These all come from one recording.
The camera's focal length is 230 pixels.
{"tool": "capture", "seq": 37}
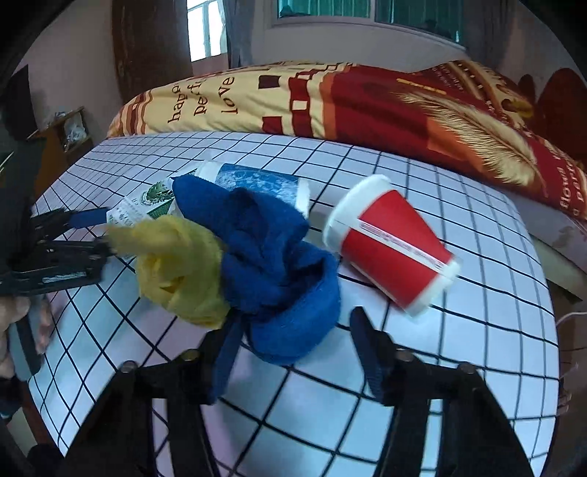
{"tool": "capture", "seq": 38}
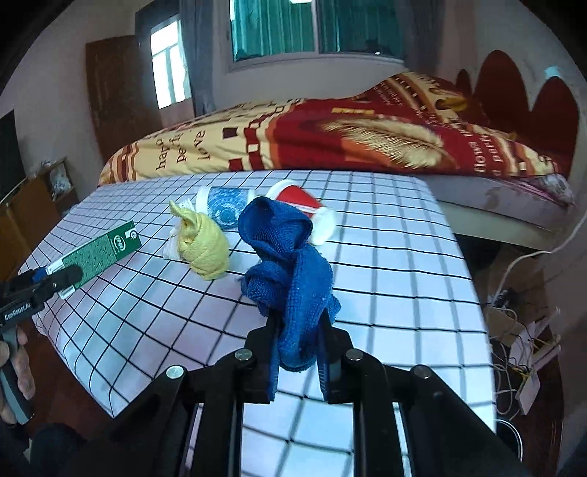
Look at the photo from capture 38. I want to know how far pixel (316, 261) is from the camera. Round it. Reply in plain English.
It's about 11 cm away.
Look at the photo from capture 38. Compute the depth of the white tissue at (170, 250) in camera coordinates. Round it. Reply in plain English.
Somewhere near 29 cm.
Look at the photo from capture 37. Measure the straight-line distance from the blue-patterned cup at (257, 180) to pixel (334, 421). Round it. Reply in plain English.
Looks like 16 cm.
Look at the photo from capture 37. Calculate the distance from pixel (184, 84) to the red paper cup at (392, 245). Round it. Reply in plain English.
Estimated: 61 cm.
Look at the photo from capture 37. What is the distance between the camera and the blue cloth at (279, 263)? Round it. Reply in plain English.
Close to 9 cm.
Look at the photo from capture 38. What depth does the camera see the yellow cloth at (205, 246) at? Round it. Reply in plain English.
Somewhere near 24 cm.
